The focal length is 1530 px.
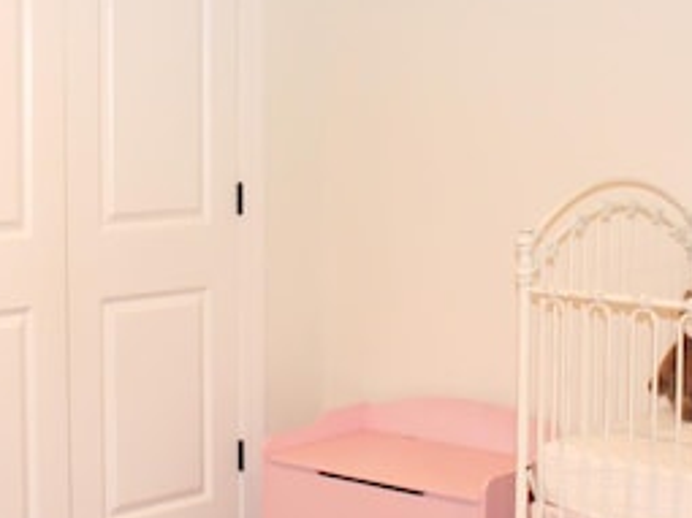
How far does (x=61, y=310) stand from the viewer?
3809 millimetres

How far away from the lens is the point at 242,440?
4.29m

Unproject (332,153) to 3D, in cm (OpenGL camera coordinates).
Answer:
(-4, 31, -446)

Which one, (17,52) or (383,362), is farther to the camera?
(383,362)

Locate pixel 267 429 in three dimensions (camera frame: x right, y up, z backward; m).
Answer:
(-0.22, -0.49, -4.35)

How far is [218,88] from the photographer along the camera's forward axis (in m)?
4.14

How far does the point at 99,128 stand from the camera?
3863 millimetres

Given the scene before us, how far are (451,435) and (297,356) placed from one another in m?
0.54

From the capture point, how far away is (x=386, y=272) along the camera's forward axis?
438cm

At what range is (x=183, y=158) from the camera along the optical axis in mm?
4072

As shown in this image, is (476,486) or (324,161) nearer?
(476,486)

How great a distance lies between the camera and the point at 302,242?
4.42 m

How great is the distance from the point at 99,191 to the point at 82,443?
65cm

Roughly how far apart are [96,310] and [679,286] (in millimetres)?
1465

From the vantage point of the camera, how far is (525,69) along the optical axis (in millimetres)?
4034

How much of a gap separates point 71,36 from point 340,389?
137cm

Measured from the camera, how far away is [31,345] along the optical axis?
148 inches

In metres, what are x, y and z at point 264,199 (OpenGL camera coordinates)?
(-0.23, 0.17, -4.29)

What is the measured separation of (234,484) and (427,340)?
0.67 metres

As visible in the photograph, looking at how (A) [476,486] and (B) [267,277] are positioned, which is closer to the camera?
(A) [476,486]

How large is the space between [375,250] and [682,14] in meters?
1.15
